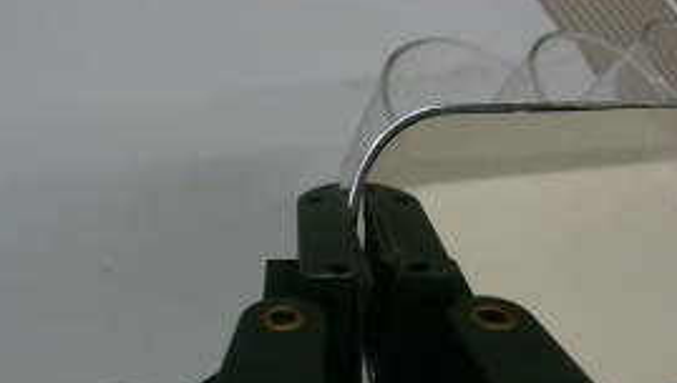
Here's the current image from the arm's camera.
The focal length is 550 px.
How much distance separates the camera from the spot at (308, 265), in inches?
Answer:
3.2 in
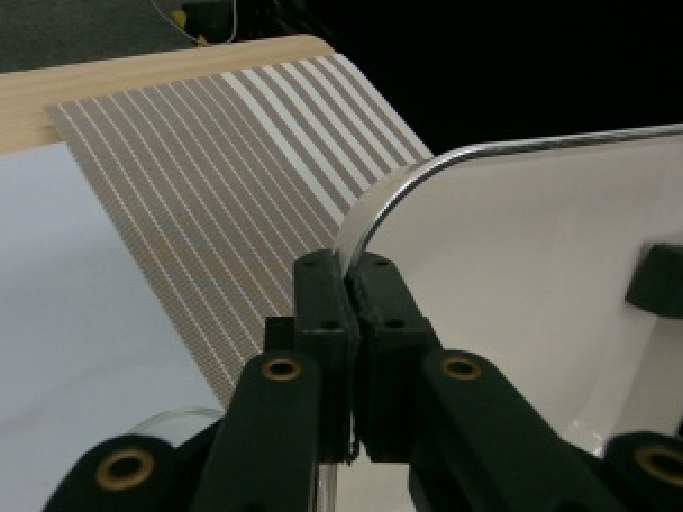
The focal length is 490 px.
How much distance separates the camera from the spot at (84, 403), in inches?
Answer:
9.7 in
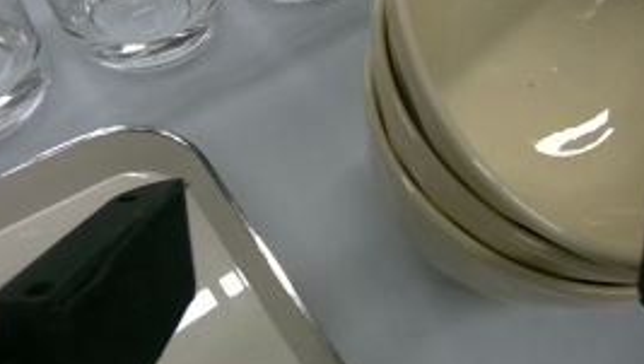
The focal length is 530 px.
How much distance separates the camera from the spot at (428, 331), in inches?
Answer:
7.1 in
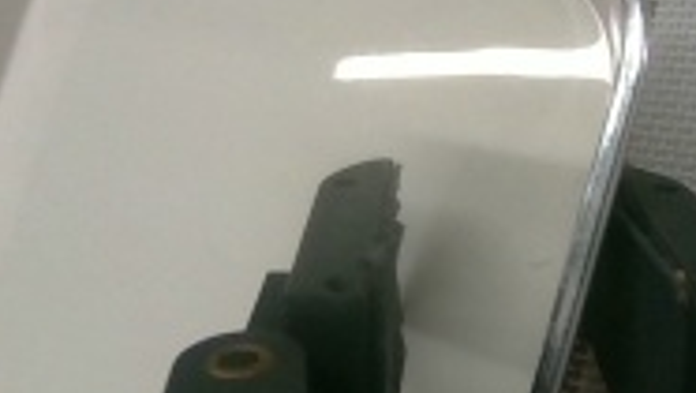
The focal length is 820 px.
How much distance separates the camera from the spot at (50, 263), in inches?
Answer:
6.6 in
